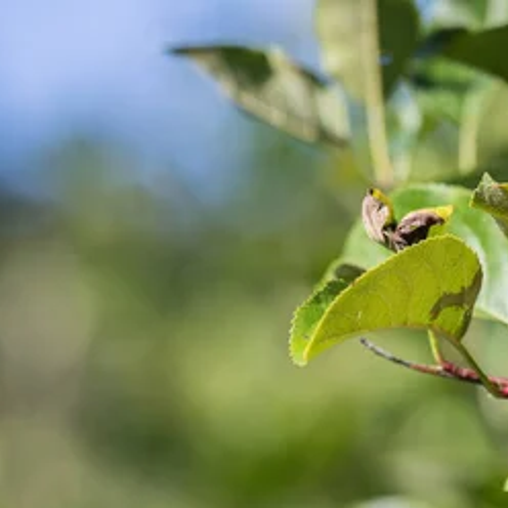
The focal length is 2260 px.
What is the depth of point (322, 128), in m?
0.772
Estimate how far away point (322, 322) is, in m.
0.523
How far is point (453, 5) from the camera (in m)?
0.782
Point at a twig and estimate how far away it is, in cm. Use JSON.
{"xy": [463, 373], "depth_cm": 58.8}
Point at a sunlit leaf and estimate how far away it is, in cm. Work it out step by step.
Pixel: (392, 298)
Edge pixels: (291, 332), (480, 269)
Size in the image = sqrt((480 - 291)^2 + (332 - 269)^2) = 199 px
Physical size ≈ 4.7 cm
Distance from the camera = focal length * physical size / size in the image = 2260 * 4.7 / 199 = 53.4 cm
